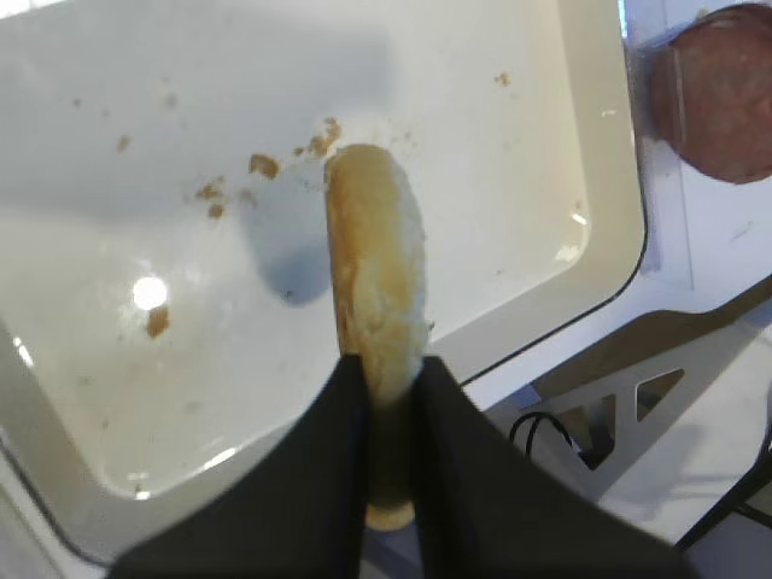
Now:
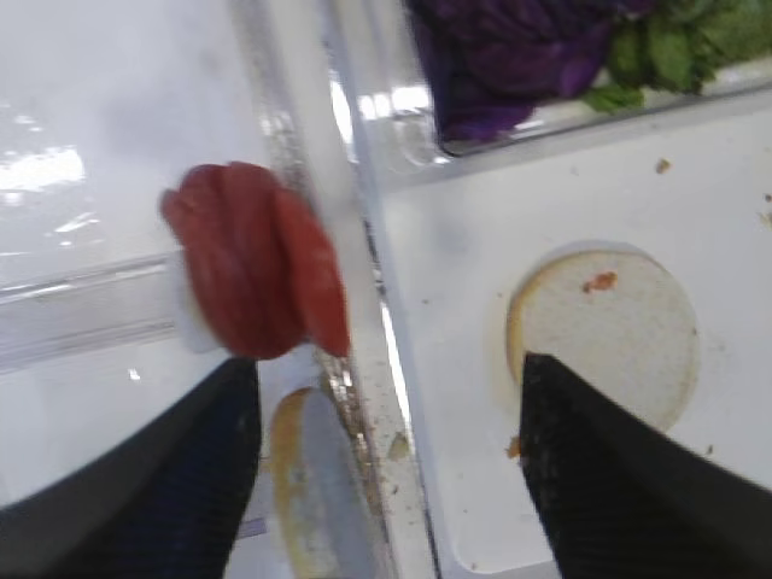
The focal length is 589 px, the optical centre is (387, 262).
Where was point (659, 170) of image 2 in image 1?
out of view
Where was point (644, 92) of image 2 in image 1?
out of view
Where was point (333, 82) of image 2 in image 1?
out of view
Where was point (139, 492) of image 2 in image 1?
on the gripper
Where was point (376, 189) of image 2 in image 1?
out of view
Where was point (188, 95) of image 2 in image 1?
out of view
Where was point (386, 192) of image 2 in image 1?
out of view
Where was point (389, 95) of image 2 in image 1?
out of view
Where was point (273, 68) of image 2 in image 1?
out of view
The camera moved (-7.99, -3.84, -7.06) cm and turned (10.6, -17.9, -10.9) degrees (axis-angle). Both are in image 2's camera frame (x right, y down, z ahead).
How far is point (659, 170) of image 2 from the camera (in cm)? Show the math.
Match in image 1: out of view, so can't triangulate
Estimated depth ≈ 27.8 cm
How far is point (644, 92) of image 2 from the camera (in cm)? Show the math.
Match in image 1: out of view, so can't triangulate
Estimated depth ≈ 27.1 cm
